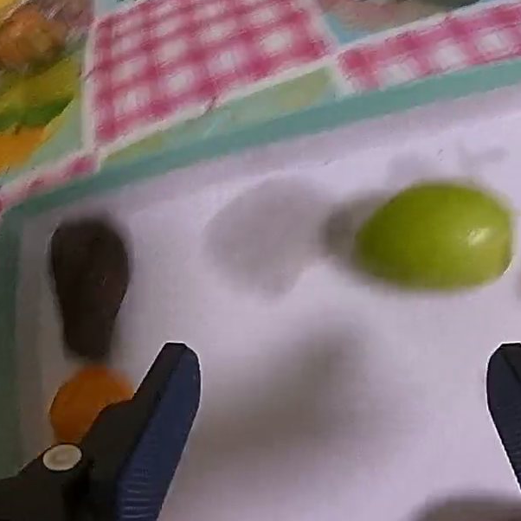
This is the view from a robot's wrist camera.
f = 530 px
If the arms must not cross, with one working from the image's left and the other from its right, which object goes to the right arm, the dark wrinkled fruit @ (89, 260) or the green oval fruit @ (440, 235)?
The green oval fruit
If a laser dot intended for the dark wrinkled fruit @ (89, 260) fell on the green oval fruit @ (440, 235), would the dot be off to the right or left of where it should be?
Right
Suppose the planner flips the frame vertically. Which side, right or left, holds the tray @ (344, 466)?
Right
